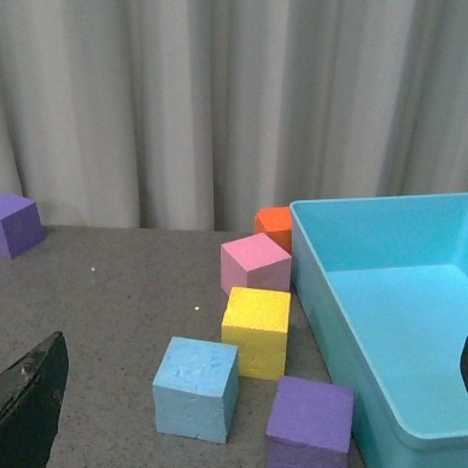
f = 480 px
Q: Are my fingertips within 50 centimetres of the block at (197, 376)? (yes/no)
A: yes
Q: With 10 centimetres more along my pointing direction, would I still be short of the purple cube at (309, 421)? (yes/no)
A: yes
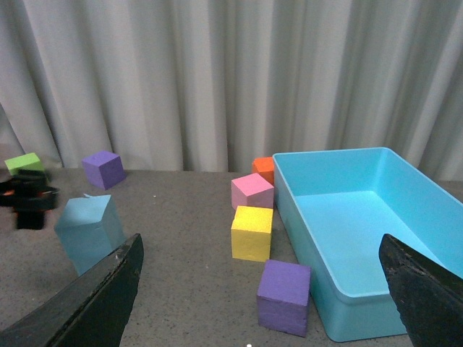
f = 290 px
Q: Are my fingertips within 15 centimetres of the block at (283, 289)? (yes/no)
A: no
